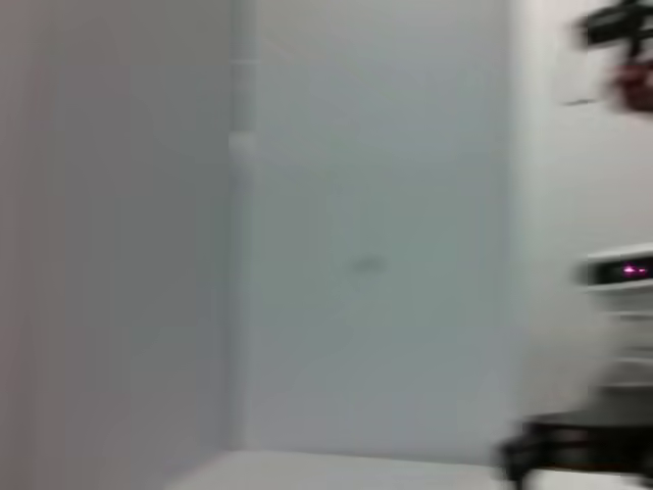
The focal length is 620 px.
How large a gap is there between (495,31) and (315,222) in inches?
14.18

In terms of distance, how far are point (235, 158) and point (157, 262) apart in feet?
0.817

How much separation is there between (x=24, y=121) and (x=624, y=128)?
1.533 m

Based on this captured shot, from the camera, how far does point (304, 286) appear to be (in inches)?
35.78

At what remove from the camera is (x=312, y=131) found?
91.2 cm

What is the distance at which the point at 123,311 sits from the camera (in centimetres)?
69.0

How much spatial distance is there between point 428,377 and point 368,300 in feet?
0.437

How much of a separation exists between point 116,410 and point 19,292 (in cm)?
19.4

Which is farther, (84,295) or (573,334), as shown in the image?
(573,334)

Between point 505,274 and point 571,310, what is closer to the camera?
point 505,274

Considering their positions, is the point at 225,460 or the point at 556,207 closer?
the point at 225,460

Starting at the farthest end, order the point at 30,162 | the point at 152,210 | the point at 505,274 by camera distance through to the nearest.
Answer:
the point at 505,274 → the point at 152,210 → the point at 30,162

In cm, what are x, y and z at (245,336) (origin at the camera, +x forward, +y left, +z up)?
(92.3, 11.0, -13.2)

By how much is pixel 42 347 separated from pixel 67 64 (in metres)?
0.270

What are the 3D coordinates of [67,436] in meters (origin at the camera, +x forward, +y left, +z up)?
(0.612, 0.245, -0.184)

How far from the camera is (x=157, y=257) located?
2.455 feet

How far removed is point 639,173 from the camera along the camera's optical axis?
1634 millimetres

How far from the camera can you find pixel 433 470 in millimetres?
800

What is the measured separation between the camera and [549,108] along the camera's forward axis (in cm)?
168.9

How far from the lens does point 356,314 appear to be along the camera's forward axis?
891mm

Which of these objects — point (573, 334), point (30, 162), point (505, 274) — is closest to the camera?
point (30, 162)

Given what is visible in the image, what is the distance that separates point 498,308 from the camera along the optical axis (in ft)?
2.767

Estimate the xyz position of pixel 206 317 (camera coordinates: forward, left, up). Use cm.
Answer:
(86.3, 15.7, -9.7)
